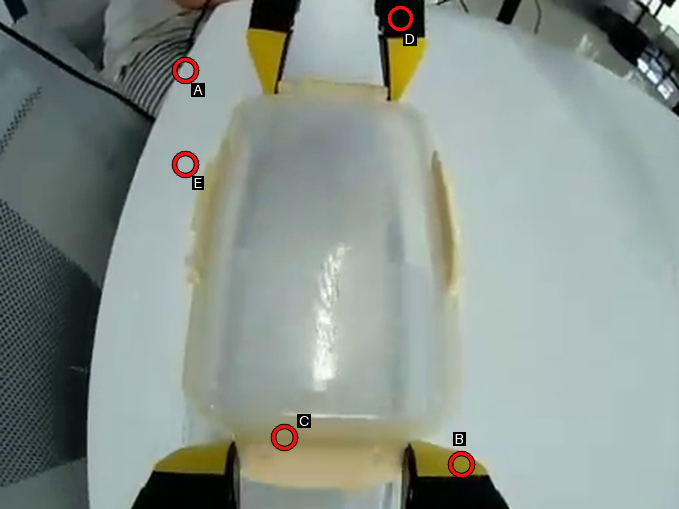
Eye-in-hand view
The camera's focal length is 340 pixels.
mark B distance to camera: 82 mm
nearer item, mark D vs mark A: mark D
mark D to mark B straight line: 190 mm
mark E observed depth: 254 mm
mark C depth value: 108 mm
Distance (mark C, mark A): 372 mm
